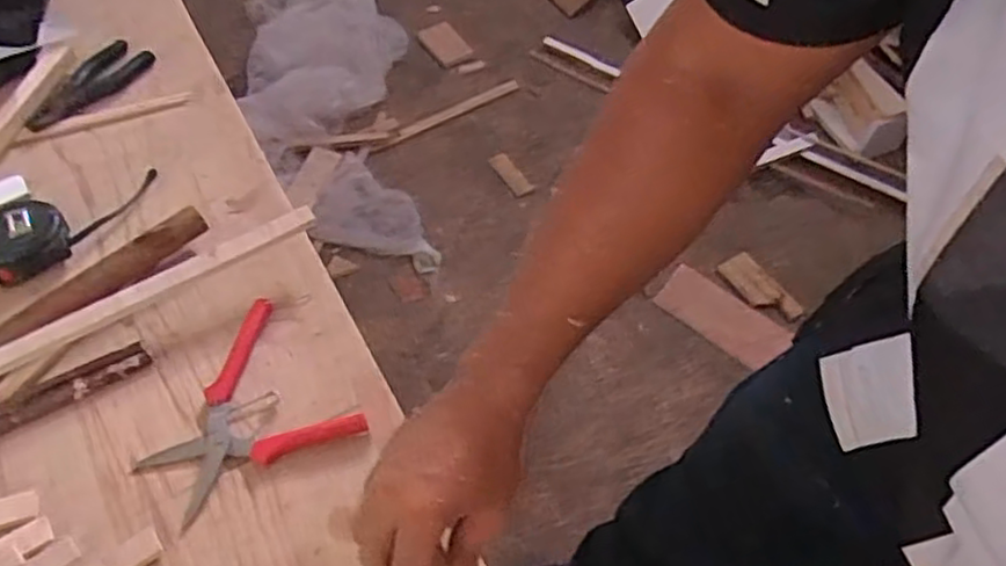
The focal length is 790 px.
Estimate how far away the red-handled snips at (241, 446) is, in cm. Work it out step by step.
Endpoints: (270, 300), (180, 531)
Actual span ≈ 19.7 cm
Apparent span = sqrt((270 - 180)^2 + (531 - 300)^2) = 248 px
Depth = focal length * actual span / apparent span = 790 * 19.7 / 248 = 62.8 cm
